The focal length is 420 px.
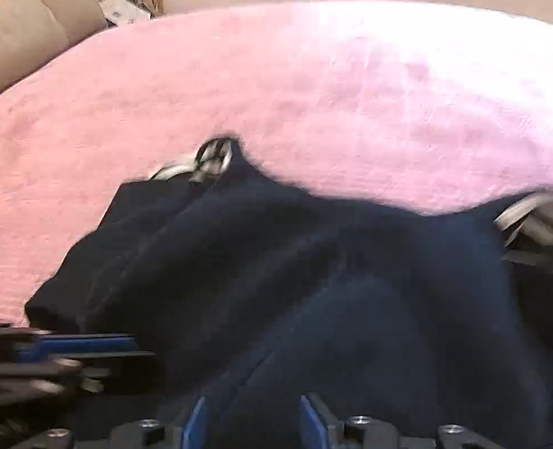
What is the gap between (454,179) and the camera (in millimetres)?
418

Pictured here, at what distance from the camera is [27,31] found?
3.723 ft

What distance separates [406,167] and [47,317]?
1.251 feet

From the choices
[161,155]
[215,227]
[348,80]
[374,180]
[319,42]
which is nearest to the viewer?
[215,227]

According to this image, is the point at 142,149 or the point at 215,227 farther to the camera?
the point at 142,149

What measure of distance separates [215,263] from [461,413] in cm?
18.0

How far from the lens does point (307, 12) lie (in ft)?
3.51

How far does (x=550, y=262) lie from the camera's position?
26.6 cm

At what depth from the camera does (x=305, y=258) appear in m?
0.27

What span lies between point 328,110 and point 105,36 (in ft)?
3.60

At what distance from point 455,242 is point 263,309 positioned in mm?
134

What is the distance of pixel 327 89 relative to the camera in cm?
63.0

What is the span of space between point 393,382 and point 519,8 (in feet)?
6.51

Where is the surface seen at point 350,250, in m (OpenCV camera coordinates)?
(0.049, 0.016, 0.275)

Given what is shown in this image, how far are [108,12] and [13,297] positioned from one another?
1.76 meters

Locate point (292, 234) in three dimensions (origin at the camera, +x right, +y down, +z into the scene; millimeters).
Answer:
(11, 7, 296)

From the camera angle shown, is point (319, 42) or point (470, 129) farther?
point (319, 42)

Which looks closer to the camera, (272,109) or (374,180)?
(374,180)

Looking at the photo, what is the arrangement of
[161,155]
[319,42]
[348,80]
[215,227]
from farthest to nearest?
[319,42] > [348,80] > [161,155] > [215,227]

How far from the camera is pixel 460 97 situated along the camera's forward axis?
0.58 m

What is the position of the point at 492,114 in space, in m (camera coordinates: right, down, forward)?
(0.303, -0.168, 0.528)

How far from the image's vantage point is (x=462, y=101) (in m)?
0.56

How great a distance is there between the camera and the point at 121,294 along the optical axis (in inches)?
10.06
